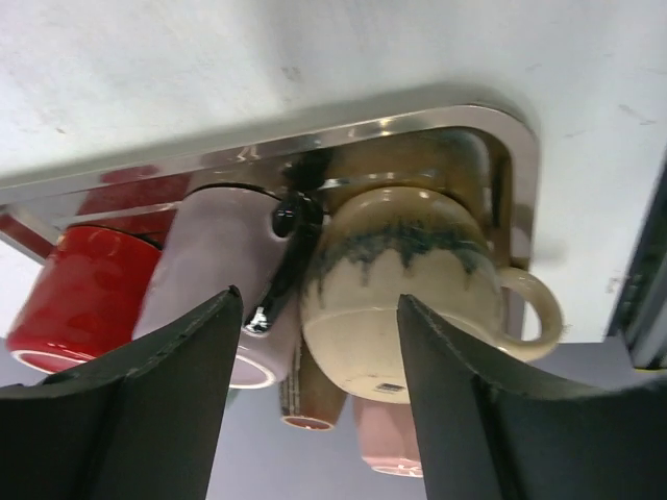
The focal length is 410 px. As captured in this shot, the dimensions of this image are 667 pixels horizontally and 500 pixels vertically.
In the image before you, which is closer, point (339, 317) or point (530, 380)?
point (530, 380)

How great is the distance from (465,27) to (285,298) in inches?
5.27

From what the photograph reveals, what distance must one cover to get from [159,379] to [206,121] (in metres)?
0.14

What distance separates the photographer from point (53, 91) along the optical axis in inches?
7.36

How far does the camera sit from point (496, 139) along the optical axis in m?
0.17

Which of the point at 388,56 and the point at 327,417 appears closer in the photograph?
the point at 388,56

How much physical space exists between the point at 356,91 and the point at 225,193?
9.4 cm

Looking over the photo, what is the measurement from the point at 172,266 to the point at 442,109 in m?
0.15

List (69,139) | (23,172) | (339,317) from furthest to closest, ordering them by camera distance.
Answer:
(23,172) > (69,139) > (339,317)

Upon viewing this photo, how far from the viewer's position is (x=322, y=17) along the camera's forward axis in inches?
5.62

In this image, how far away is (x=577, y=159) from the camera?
17.8 centimetres

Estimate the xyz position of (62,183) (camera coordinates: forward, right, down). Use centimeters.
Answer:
(23.7, -15.8, -4.1)

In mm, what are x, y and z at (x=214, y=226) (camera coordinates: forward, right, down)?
(217, -62, -15)

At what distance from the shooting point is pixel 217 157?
204 millimetres

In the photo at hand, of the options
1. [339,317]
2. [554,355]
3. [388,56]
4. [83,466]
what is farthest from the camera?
[554,355]

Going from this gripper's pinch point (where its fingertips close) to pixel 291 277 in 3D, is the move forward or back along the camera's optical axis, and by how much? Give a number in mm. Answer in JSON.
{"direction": "forward", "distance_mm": 52}

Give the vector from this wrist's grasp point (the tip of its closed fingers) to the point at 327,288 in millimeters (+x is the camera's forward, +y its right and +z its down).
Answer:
(32, 3, -2)

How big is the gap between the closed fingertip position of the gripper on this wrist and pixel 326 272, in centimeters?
3.8

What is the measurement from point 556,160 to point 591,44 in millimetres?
53

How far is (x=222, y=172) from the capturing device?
0.700 feet

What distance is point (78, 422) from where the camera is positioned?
0.06m

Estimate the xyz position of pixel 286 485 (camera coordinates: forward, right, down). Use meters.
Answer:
(0.404, -0.045, 0.230)

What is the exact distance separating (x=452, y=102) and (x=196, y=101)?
0.11m

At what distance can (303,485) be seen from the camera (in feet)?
1.30

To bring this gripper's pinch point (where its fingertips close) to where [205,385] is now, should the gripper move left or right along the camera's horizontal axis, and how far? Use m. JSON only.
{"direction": "left", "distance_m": 0.030}

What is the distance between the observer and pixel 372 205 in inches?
7.76

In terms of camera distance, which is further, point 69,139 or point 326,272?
point 69,139
